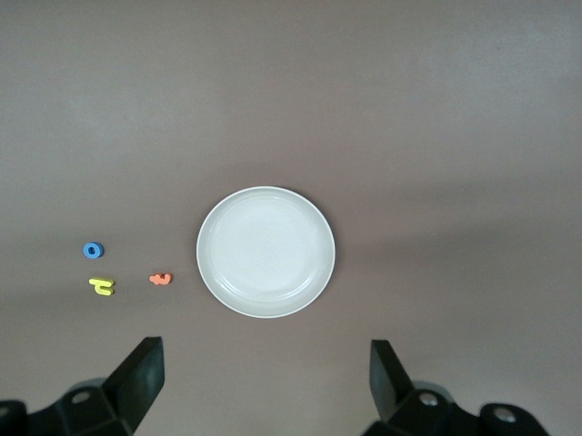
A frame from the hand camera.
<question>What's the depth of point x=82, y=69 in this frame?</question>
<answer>around 18.5 inches</answer>
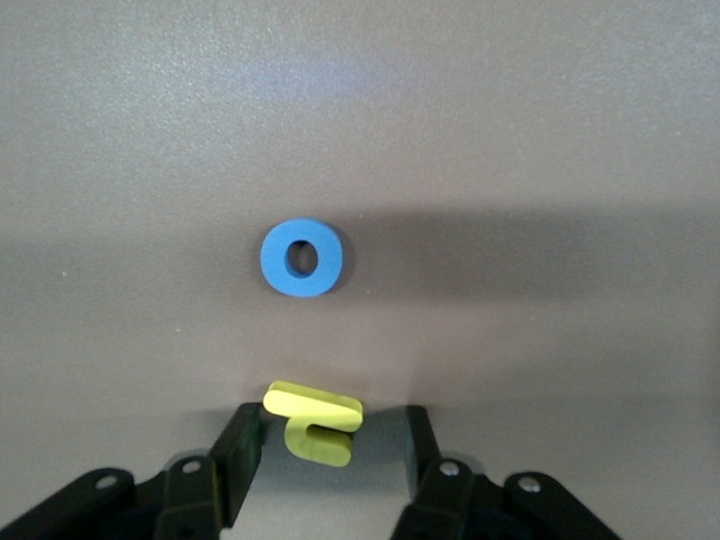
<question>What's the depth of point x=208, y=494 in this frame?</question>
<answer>around 4.1 inches</answer>
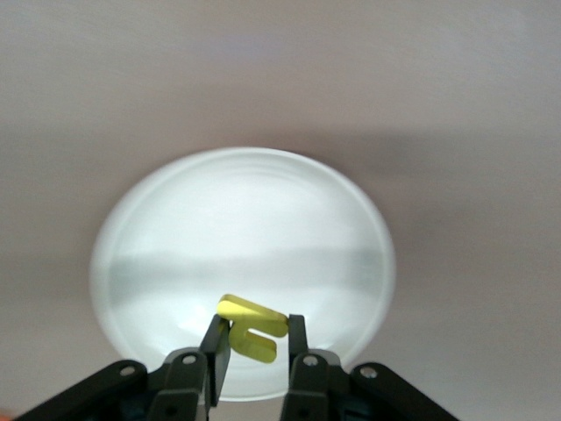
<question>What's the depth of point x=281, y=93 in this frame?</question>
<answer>around 8.4 inches</answer>
